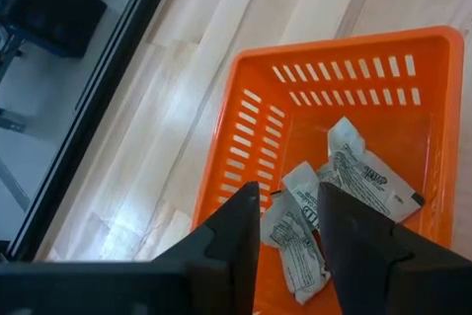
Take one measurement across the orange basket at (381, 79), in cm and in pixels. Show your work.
Real size: about 11.1 cm
Opposite edges: (219, 117), (457, 137)
Apparent size = sqrt((457 - 219)^2 + (137 - 117)^2) = 239 px
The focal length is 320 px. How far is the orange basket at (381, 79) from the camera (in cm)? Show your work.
Distance from the camera = focal length * real size / apparent size = 320 * 11.1 / 239 = 14.9 cm
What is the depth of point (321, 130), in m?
0.200
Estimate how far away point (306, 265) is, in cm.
17.1
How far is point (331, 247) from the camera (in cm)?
9.0
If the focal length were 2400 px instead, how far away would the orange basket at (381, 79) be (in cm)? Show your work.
Distance from the camera = focal length * real size / apparent size = 2400 * 11.1 / 239 = 111.5 cm
